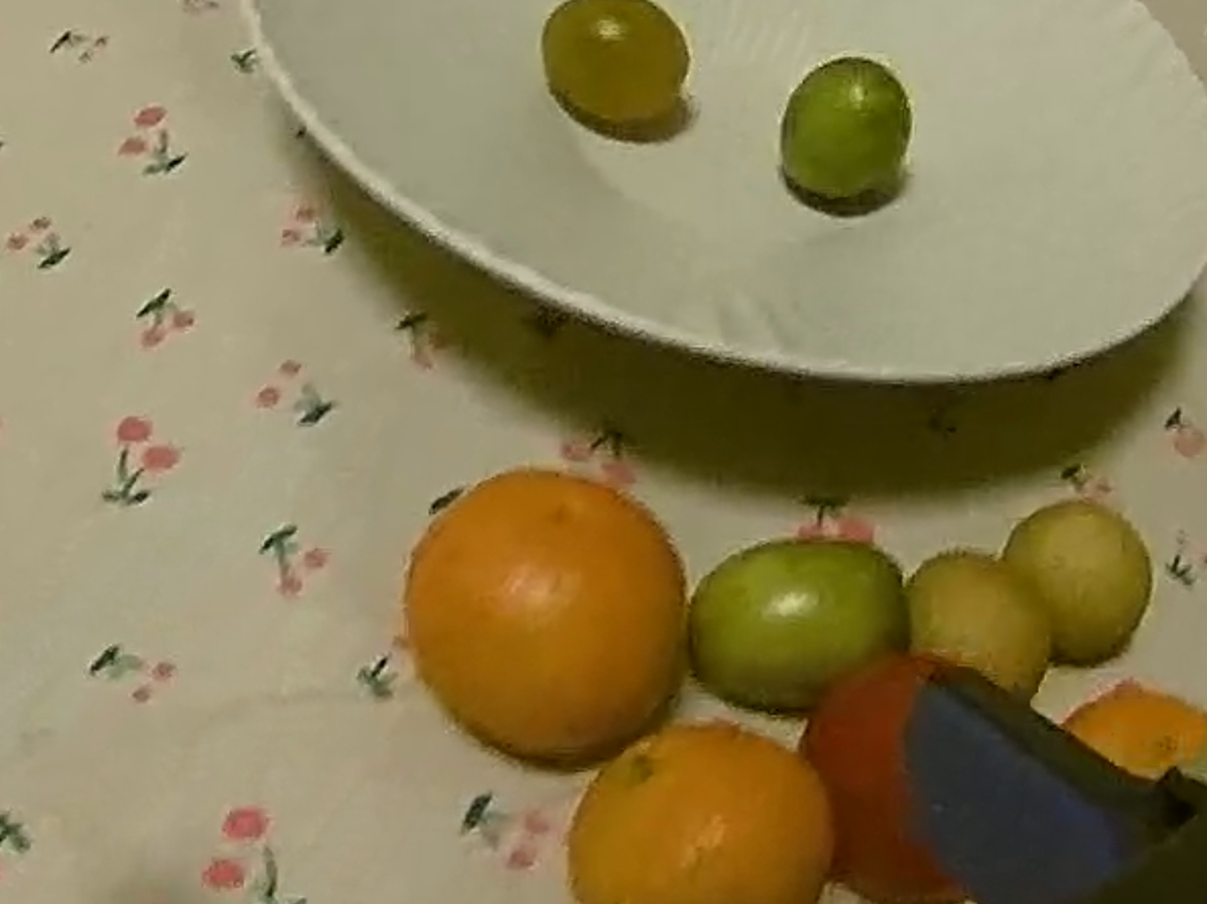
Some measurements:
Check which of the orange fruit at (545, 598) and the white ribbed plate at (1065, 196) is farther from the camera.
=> white ribbed plate
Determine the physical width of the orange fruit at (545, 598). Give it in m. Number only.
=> 0.040
